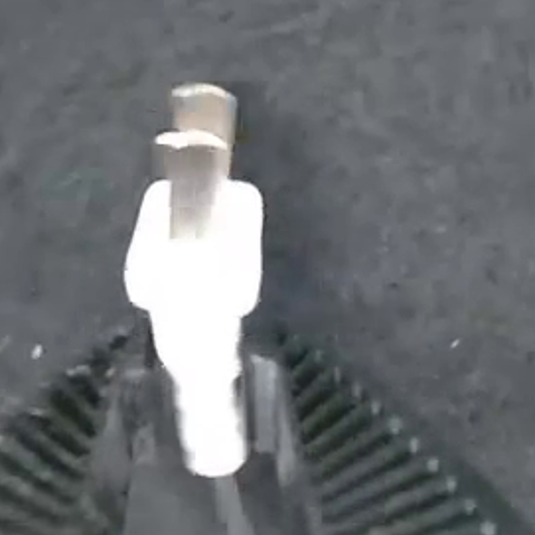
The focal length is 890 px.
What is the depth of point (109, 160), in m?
0.112
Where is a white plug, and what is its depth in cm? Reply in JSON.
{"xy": [194, 261], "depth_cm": 10.1}
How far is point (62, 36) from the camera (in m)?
0.105
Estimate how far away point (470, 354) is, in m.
0.124
